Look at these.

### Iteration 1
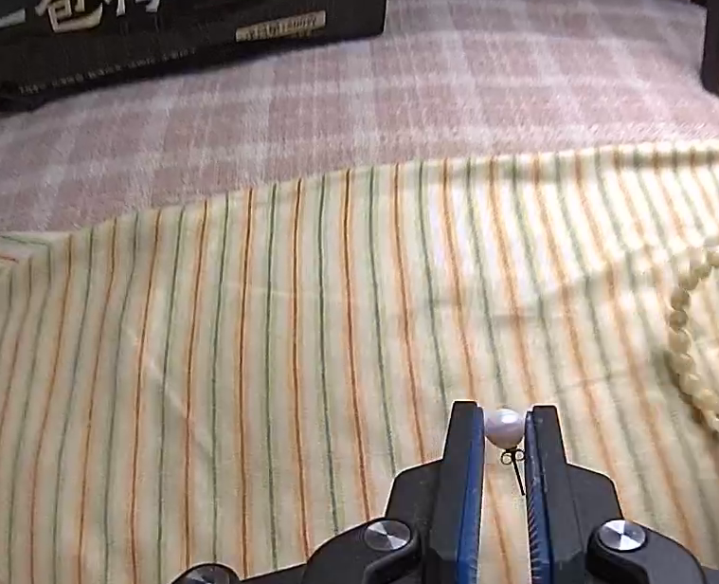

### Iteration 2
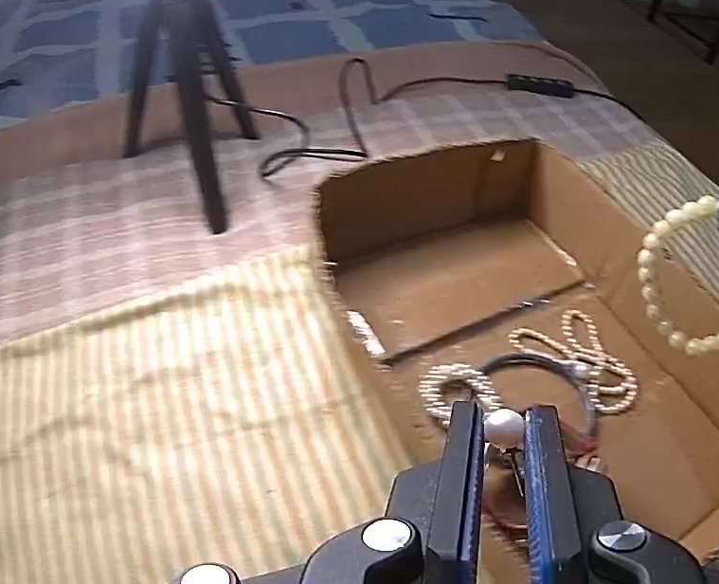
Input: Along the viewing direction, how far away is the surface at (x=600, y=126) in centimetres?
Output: Maybe 49.6 cm.
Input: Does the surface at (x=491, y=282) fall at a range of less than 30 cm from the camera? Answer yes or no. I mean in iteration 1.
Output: Yes
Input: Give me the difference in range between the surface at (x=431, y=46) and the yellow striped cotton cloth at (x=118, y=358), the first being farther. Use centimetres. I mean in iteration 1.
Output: The gap is 9.4 cm.
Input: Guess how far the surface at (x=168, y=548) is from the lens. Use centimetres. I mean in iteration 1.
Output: The surface at (x=168, y=548) sits about 15.5 cm away.
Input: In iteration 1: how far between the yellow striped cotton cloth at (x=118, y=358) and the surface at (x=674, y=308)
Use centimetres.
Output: Straight line: 19.6 cm.
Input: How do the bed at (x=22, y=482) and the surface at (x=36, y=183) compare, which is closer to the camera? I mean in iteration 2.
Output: The bed at (x=22, y=482) is nearer the lens.
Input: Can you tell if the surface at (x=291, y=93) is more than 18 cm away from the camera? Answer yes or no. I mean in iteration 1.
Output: Yes
